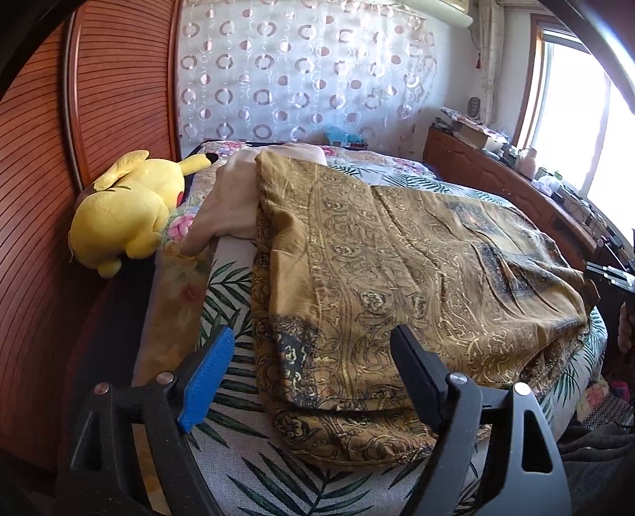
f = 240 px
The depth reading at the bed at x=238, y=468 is 10 cm.
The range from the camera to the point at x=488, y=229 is 32 cm.
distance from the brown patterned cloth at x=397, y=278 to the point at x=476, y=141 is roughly 197 cm
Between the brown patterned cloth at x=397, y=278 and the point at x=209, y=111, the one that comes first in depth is the brown patterned cloth at x=397, y=278.
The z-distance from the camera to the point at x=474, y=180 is 148 cm.
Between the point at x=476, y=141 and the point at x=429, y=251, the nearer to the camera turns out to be the point at x=429, y=251.
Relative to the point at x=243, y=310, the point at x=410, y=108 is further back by 154 cm.
